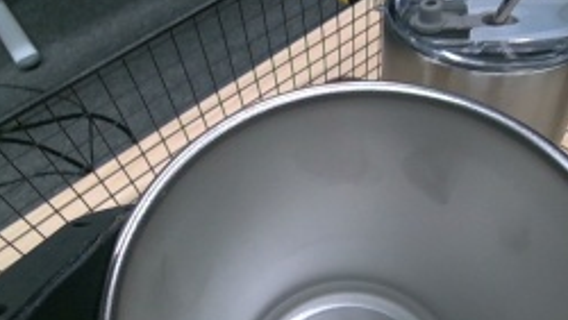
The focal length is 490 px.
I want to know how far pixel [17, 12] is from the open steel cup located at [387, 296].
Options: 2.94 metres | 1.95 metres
1.95 metres
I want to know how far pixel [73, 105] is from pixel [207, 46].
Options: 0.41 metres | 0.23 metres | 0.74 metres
0.41 metres
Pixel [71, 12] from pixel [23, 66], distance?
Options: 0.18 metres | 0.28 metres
0.28 metres
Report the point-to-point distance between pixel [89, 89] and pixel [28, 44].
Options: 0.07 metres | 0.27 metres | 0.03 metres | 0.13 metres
0.27 metres
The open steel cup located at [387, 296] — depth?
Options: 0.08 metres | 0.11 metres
0.11 metres
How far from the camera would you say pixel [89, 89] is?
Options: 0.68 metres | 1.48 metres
1.48 metres
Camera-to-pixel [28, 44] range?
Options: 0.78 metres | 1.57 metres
1.57 metres
